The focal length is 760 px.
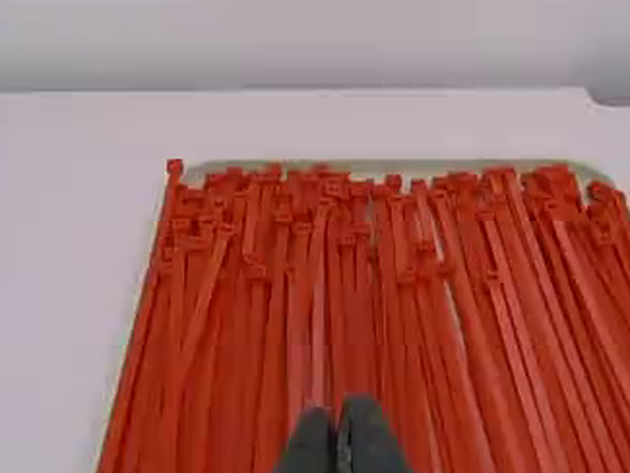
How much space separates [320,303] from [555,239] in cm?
13.4

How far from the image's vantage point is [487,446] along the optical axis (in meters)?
0.307

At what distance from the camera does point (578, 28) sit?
56.0cm

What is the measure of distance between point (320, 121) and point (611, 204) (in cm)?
20.0

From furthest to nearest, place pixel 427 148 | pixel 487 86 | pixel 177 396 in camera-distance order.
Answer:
pixel 487 86 → pixel 427 148 → pixel 177 396

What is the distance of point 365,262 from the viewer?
0.394m

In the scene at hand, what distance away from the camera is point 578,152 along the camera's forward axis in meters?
0.491

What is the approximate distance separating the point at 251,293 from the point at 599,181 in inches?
8.91

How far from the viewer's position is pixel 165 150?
1.607 feet

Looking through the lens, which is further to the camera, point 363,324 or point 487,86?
point 487,86

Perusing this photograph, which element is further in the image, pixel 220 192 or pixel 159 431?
pixel 220 192

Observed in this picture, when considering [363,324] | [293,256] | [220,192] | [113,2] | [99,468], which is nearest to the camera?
[99,468]

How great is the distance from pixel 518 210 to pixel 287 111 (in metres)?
0.186

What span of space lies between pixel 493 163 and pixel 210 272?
0.197 meters

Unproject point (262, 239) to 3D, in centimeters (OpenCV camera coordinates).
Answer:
(-2.7, 0.1, 40.4)

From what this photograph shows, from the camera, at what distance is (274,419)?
12.47 inches

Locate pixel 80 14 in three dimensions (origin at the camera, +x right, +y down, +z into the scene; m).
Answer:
(-0.171, -0.162, 0.542)

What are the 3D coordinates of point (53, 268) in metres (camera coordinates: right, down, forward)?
(-0.135, 0.016, 0.397)

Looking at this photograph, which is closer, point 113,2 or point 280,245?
point 280,245

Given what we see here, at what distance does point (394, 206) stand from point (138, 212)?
0.479 ft

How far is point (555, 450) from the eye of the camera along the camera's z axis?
0.993ft

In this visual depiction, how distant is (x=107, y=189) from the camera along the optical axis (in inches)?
17.88

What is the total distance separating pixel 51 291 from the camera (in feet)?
1.258
